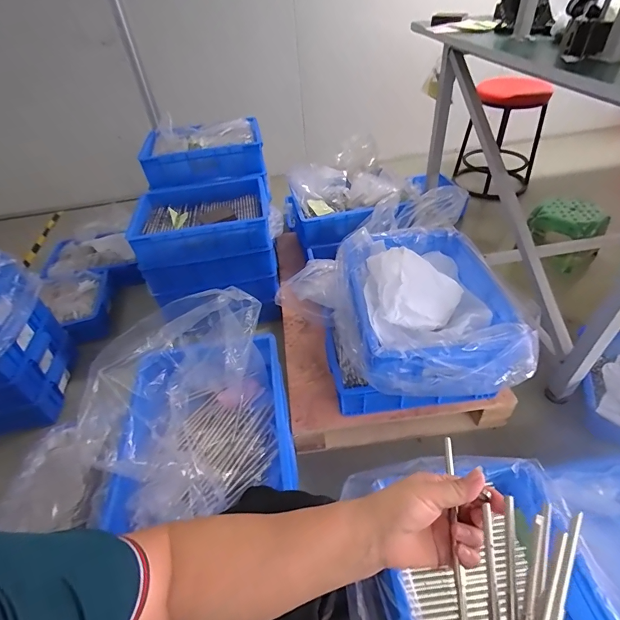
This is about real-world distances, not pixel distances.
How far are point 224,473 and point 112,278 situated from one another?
3.706 feet

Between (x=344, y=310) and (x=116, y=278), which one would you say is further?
(x=116, y=278)

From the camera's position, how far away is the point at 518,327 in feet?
2.282

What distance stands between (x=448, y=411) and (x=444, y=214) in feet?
2.035

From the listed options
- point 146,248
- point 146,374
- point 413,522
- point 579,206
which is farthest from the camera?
point 579,206

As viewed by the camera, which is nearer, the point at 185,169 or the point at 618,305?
the point at 618,305

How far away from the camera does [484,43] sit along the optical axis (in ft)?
3.430

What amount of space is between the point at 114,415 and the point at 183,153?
863 millimetres

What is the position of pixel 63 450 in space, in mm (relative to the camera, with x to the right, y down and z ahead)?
(-600, 343, 887)

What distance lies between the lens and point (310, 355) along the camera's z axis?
1.044 meters

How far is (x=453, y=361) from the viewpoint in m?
0.698

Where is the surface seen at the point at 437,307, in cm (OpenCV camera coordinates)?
(28.5, -0.6, 81.4)

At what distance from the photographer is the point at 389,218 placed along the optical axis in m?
1.168

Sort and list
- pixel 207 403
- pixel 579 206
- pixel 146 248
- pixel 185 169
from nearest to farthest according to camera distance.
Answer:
pixel 207 403 < pixel 146 248 < pixel 185 169 < pixel 579 206

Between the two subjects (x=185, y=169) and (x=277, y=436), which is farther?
(x=185, y=169)

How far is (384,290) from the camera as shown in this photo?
775 millimetres

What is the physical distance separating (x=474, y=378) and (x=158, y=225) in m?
1.003

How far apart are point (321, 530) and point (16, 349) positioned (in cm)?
104.6

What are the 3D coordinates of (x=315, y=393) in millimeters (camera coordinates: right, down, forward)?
(15, 218, 952)

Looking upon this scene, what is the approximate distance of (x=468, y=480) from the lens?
345mm

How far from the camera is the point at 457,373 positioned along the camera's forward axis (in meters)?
0.711

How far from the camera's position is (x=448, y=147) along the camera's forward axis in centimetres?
193.3

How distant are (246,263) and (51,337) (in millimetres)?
641
